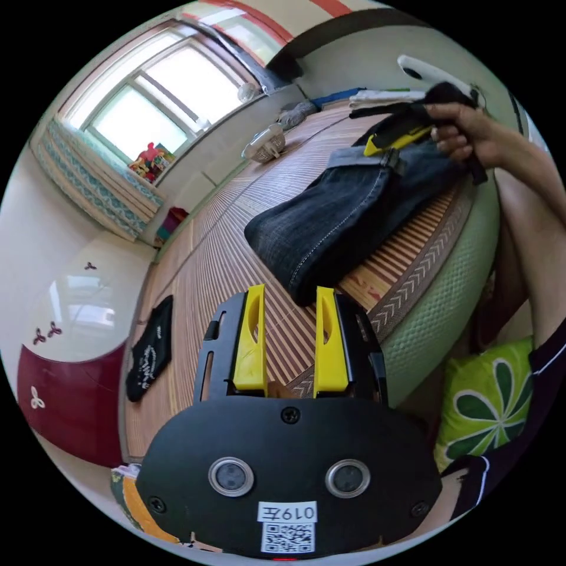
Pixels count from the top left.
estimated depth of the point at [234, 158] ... 167 cm
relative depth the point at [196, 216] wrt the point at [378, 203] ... 115 cm
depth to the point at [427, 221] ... 22 cm
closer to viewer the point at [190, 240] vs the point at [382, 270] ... The point at [382, 270]
